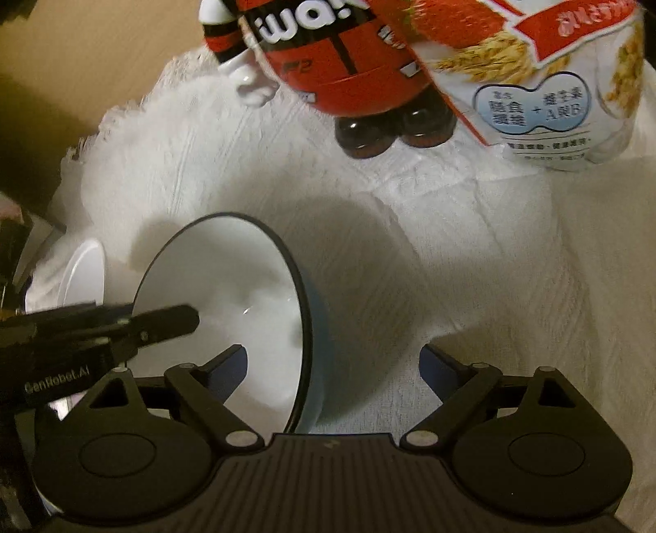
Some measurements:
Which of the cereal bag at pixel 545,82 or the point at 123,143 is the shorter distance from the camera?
The cereal bag at pixel 545,82

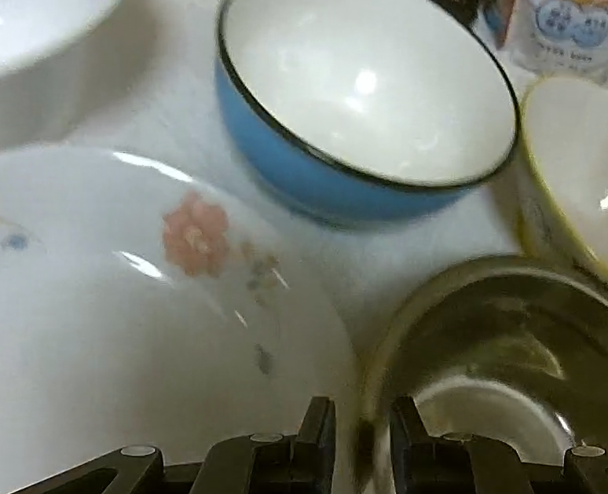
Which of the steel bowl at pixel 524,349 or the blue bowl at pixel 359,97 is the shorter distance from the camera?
The steel bowl

